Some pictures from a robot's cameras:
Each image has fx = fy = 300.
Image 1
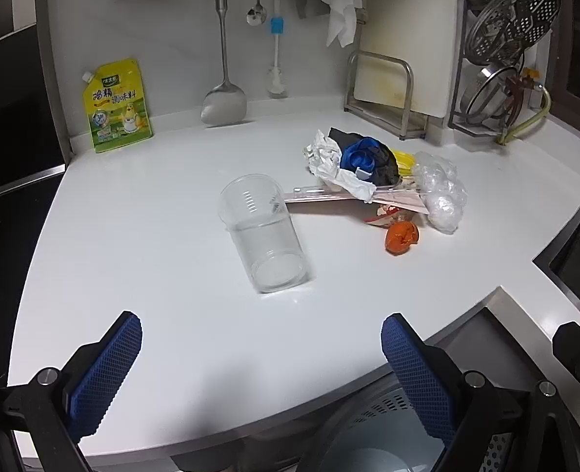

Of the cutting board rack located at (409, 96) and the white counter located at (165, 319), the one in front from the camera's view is the white counter.
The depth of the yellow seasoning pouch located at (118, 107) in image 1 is four hundred eighty-two millimetres.
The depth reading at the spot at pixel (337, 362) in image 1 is two hundred six millimetres.
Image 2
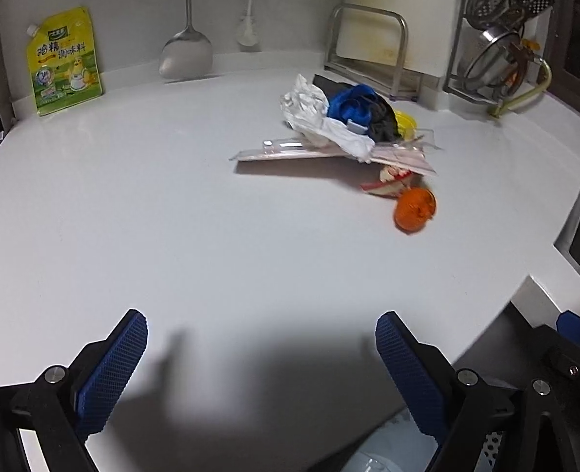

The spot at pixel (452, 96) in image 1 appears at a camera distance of five hundred twenty-six millimetres.
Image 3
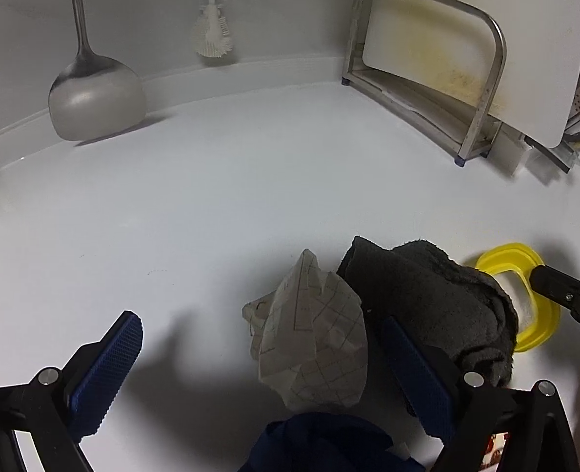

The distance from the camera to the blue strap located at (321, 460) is eighty-nine millimetres.
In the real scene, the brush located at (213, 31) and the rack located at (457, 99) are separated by two hundred seventy-two millimetres, point to point.
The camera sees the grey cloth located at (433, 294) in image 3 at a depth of one hundred sixteen millimetres.
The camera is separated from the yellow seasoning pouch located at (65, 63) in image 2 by three hundred twenty-nine millimetres.
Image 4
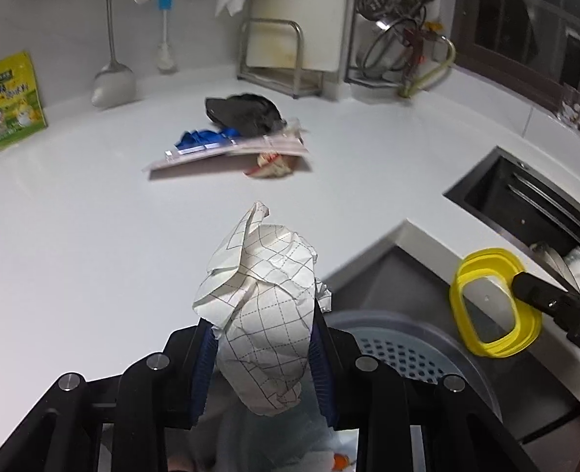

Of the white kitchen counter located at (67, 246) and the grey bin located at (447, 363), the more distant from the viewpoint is the grey bin.
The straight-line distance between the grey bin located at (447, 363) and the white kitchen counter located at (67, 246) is three hundred ninety-six millimetres.
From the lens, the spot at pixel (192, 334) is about ninety millimetres away.
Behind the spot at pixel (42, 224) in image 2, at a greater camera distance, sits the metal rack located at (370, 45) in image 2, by three hundred ten millimetres.
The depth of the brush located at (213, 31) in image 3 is two hundred sixty millimetres.
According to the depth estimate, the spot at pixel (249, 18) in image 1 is four hundred seventy-three millimetres from the camera.
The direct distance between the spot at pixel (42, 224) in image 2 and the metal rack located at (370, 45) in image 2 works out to six hundred two millimetres.
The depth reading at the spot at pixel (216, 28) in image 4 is five hundred seventy-four millimetres.
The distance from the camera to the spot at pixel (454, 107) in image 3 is two hundred eighty-seven millimetres.
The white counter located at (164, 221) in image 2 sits two hundred one millimetres from the camera.
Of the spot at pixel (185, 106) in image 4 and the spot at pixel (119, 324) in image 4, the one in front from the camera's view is the spot at pixel (119, 324) in image 4.
